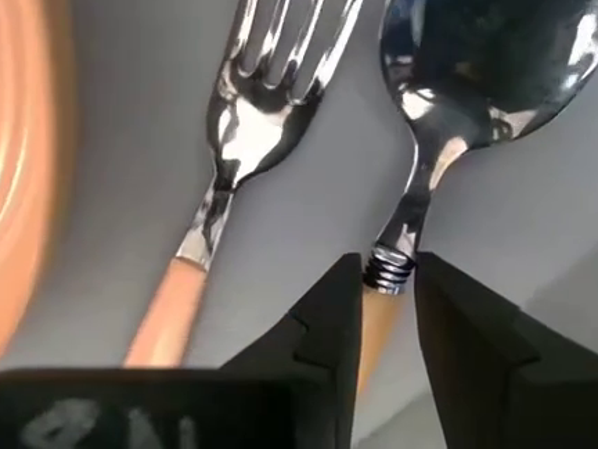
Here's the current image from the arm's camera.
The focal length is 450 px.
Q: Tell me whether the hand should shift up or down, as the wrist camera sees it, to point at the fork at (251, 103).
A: Up
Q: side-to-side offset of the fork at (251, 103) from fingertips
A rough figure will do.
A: 3cm to the left
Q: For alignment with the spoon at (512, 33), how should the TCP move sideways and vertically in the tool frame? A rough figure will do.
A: 2cm to the right, then 6cm up
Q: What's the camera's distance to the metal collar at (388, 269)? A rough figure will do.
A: 10cm
